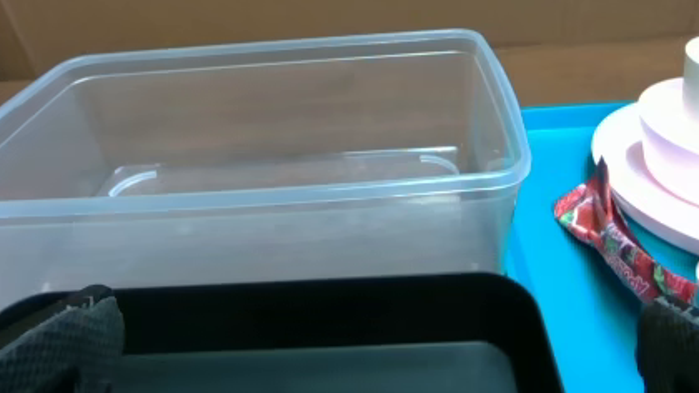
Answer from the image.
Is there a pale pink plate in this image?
Yes.

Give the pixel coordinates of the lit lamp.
I can't see the lit lamp here.

